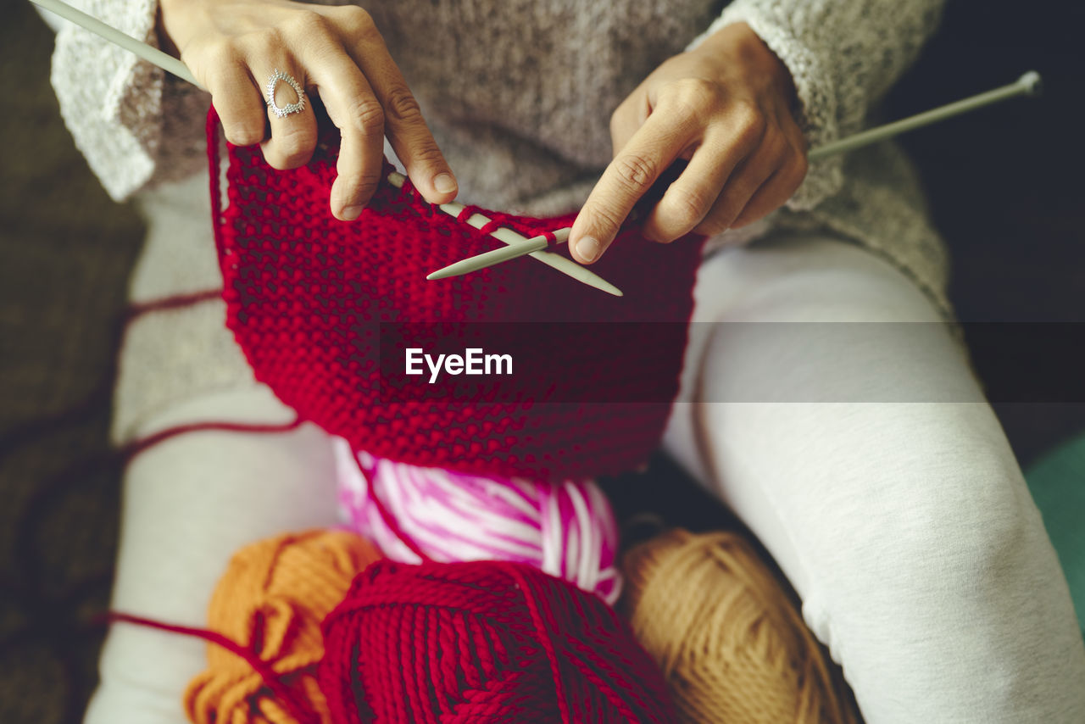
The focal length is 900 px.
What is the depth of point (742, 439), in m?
0.431
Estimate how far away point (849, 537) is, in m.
0.383
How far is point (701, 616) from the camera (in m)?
0.431
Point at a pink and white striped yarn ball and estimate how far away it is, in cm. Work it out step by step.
Pixel: (481, 519)
Edges: (339, 488), (616, 547)
Apparent size = sqrt((616 - 339)^2 + (547 - 488)^2) = 283 px
True size: about 13.9 cm
Depth = focal length * true size / apparent size = 900 * 13.9 / 283 = 44.2 cm
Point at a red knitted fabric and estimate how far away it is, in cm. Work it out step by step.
Pixel: (381, 279)
Edges: (220, 253), (671, 396)
Apparent size = sqrt((671 - 220)^2 + (396 - 253)^2) = 473 px
True size: about 21.3 cm
Depth = focal length * true size / apparent size = 900 * 21.3 / 473 = 40.5 cm
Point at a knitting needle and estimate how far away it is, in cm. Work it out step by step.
Pixel: (817, 153)
Edges: (431, 275), (1038, 80)
Apparent size = sqrt((1038 - 431)^2 + (275 - 80)^2) = 638 px
True size: about 29.3 cm
Depth = focal length * true size / apparent size = 900 * 29.3 / 638 = 41.3 cm
